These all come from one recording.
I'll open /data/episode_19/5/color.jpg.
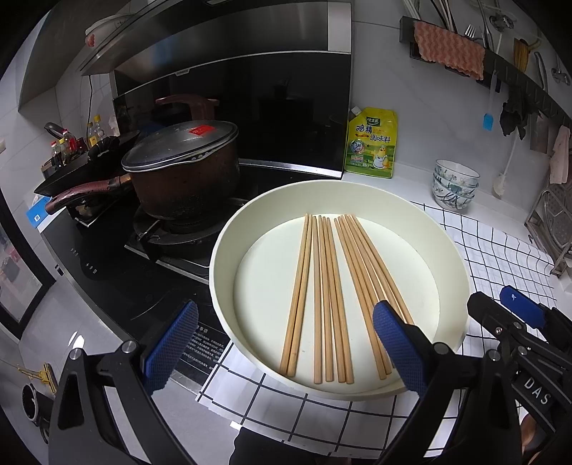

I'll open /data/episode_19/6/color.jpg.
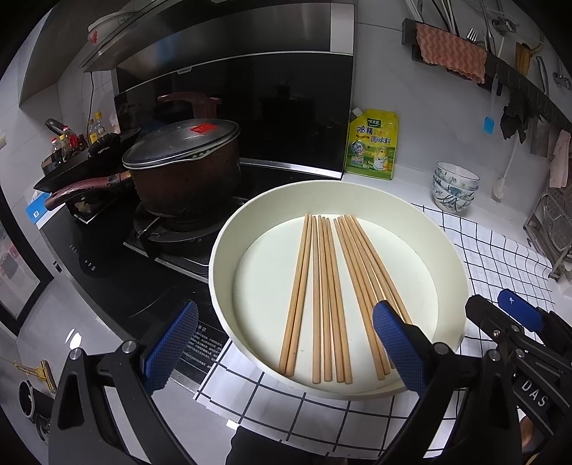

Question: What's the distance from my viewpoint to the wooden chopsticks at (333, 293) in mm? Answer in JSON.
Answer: {"estimate_mm": 239}

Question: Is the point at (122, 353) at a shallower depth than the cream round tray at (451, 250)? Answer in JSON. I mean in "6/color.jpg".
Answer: {"estimate": true}

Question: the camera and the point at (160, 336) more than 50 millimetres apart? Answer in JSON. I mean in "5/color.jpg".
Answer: {"estimate": true}

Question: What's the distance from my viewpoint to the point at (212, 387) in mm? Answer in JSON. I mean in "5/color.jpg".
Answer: {"estimate_mm": 177}

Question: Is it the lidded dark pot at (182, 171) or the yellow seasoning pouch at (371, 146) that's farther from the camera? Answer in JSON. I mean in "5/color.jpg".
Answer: {"estimate": "yellow seasoning pouch"}

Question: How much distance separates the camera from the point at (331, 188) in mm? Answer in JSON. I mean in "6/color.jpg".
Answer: {"estimate_mm": 325}

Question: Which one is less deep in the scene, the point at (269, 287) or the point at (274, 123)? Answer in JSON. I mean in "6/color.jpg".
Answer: {"estimate": "point at (269, 287)"}

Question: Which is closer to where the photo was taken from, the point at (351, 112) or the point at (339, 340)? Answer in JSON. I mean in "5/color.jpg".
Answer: {"estimate": "point at (339, 340)"}

